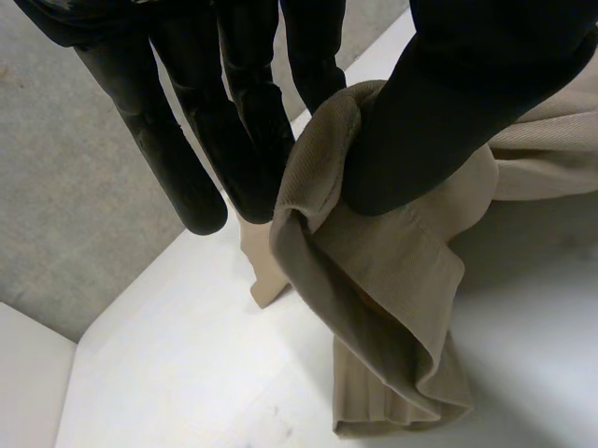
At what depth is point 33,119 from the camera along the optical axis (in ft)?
2.09

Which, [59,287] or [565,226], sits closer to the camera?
[565,226]

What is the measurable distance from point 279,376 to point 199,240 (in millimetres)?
422

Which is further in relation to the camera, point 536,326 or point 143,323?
point 143,323

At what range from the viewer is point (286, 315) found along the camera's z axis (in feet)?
1.19

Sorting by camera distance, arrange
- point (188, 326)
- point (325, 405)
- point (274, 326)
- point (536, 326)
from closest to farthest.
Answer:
point (536, 326), point (325, 405), point (274, 326), point (188, 326)

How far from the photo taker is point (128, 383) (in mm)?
475

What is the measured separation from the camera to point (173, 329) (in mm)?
499

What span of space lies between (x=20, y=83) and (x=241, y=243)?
0.48 m

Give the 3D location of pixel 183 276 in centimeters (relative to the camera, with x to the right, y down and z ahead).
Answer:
(-19.2, 8.2, 60.5)

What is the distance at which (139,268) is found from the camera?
77.7cm

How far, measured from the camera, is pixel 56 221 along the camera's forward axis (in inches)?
27.23

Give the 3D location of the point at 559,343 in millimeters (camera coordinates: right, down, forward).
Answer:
(141, 63, 198)

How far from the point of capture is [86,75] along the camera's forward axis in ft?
2.15

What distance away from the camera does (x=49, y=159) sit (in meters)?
0.66

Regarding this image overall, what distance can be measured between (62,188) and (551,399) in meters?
0.78

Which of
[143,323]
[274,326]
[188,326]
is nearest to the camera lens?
[274,326]

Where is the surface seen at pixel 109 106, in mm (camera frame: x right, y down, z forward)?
(-355, -225, 680)

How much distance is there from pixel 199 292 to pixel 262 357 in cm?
21.6

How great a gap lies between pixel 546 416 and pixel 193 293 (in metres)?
0.45

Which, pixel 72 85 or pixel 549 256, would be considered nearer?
pixel 549 256

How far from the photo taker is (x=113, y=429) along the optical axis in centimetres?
41.9

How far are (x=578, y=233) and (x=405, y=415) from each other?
160 mm
